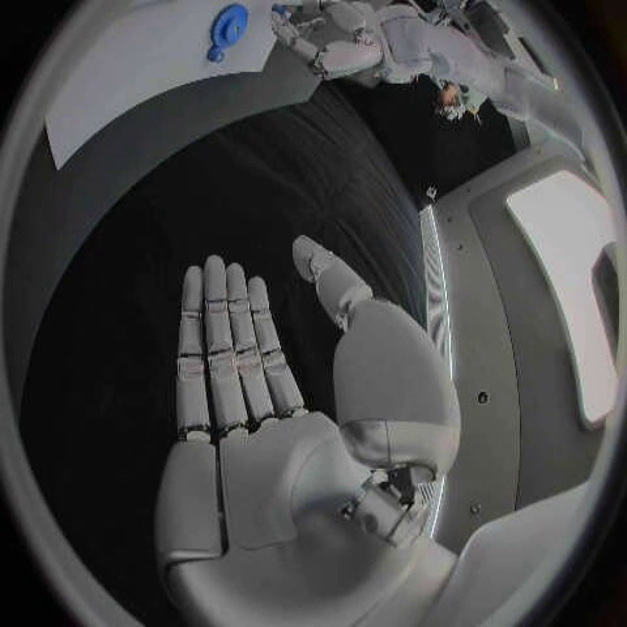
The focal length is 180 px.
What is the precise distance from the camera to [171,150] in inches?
8.27
